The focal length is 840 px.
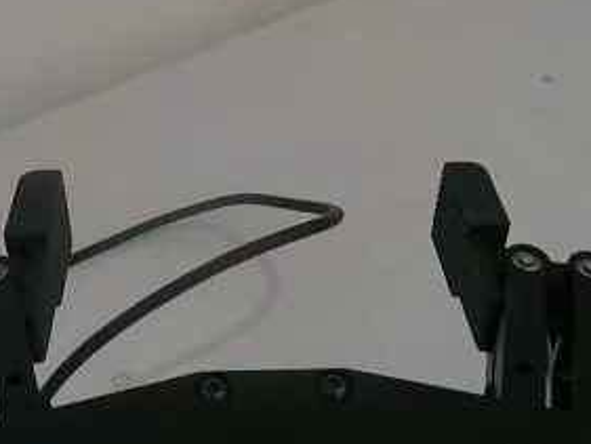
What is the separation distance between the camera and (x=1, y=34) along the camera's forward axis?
478mm

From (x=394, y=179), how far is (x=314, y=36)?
16.5 cm

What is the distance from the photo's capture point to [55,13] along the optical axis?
1.594ft

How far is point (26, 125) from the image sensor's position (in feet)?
1.676

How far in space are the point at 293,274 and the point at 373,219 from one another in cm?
4.6

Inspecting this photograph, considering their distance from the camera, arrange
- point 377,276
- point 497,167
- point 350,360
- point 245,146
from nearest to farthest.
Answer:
point 350,360
point 377,276
point 497,167
point 245,146

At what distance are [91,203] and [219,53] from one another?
0.511ft

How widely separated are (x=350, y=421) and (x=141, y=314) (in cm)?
26.0

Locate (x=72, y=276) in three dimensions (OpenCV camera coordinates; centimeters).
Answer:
(-10.4, 2.5, 38.8)

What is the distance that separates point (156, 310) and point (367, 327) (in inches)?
3.62

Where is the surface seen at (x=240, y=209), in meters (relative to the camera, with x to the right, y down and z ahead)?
(-0.027, -0.006, 0.405)

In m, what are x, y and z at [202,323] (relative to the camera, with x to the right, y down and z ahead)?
(-0.039, 0.041, 0.349)

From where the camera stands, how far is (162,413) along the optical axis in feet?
0.361

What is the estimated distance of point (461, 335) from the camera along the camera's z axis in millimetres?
319

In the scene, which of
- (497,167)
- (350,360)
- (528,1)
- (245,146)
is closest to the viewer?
(350,360)

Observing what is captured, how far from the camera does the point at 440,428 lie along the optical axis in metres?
0.110

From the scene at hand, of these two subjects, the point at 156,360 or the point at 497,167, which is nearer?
the point at 156,360

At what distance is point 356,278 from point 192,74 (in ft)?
0.738

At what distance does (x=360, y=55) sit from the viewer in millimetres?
499

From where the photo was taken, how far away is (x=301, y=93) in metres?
0.477

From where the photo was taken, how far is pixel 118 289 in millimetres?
376

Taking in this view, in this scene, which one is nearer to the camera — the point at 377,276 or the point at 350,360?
the point at 350,360
